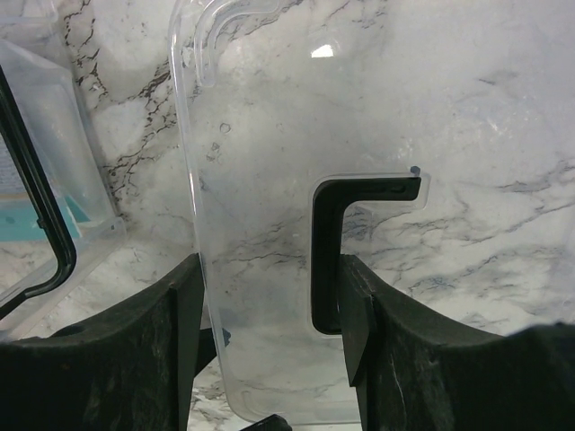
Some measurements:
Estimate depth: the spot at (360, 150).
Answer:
169 millimeters.
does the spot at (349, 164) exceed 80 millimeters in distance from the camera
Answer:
Yes.
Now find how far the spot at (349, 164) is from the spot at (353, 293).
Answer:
81 millimeters.
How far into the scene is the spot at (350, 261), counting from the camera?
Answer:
130 millimeters.
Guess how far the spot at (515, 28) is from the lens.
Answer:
134 millimeters.
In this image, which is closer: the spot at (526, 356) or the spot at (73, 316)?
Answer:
The spot at (526, 356).
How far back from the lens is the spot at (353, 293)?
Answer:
110 millimeters.
